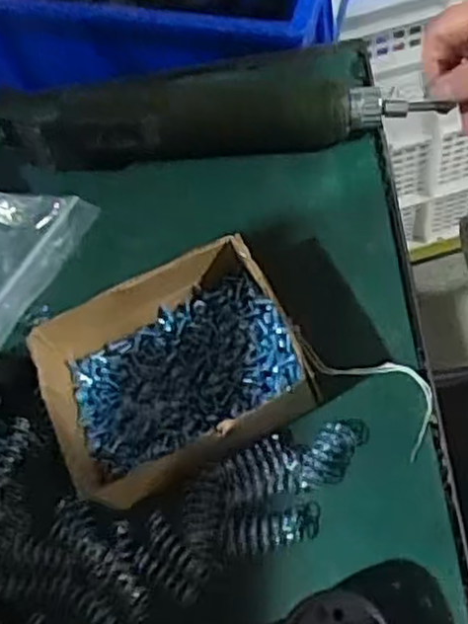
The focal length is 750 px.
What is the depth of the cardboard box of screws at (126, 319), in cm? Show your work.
Opposite edges: (54, 432), (283, 313)
Physical size ≈ 13.7 cm
Size in the image = √((283 - 54)² + (432 - 313)²) = 258 px
Depth = focal length × physical size / size in the image = 750 × 13.7 / 258 = 39.8 cm
